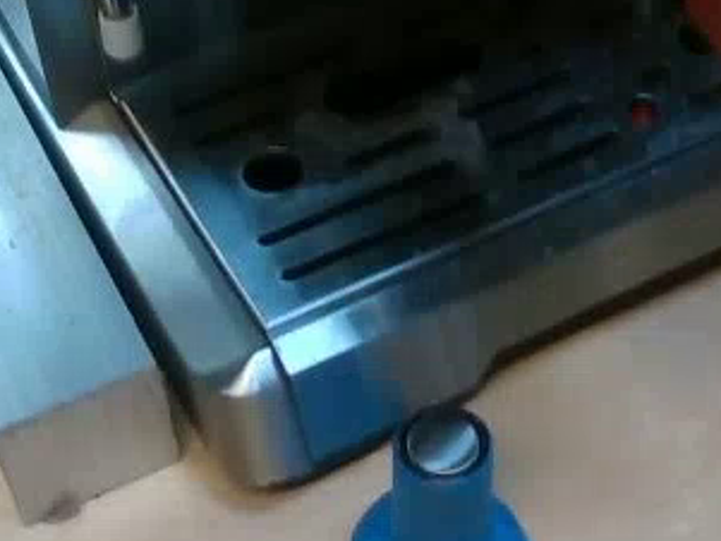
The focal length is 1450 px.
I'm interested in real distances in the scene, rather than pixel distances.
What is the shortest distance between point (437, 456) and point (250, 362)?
66mm

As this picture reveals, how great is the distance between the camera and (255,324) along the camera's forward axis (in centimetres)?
40.8

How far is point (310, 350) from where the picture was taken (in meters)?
0.40

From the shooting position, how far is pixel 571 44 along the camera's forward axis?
1.560ft

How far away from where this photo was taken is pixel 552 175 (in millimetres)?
439

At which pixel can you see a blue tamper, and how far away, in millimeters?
(441, 537), 376 millimeters

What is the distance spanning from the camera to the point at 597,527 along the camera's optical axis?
0.42 meters

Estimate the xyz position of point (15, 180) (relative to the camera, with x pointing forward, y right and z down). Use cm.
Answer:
(45.4, -10.9, -2.9)

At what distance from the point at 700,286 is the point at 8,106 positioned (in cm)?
23.4

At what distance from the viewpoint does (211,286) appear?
1.374ft

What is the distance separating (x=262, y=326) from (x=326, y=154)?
6.9cm

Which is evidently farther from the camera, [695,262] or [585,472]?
[695,262]

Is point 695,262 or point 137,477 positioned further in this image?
point 695,262

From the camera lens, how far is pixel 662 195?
1.431 ft

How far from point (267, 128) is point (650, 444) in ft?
0.50

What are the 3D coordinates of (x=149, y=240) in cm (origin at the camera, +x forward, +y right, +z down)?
(43.3, -6.3, -0.9)

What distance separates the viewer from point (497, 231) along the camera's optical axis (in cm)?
42.7

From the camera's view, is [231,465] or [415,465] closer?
[415,465]
